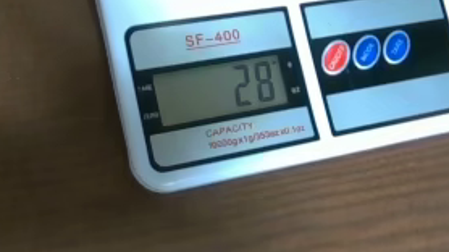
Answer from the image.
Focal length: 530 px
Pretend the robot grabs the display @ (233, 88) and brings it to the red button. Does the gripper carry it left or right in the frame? Right
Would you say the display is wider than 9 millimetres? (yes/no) Yes
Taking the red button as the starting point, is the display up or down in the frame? Down
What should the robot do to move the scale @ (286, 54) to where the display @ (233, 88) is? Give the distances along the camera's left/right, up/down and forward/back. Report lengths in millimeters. Left: 22 millimetres, then down: 14 millimetres, then back: 7 millimetres
